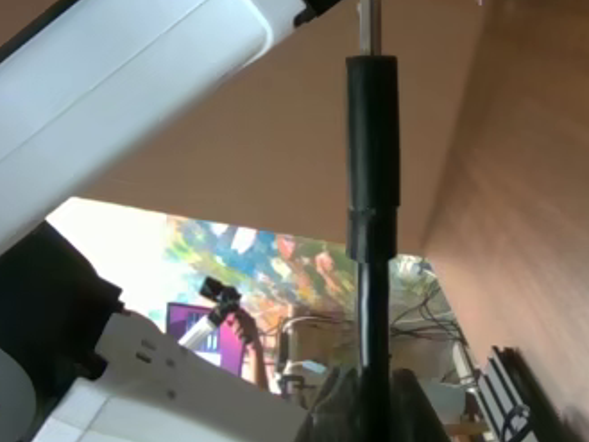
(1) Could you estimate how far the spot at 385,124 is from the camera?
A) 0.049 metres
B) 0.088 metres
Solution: B)
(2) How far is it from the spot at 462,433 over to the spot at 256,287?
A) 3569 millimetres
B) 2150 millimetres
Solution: B)
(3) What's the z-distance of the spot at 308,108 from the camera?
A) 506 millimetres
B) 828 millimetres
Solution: B)
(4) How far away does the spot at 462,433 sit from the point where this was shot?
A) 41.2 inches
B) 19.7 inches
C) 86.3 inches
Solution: B)
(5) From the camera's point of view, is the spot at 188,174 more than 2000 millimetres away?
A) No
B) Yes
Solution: A)
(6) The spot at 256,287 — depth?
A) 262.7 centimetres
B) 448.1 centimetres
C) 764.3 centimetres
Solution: A)
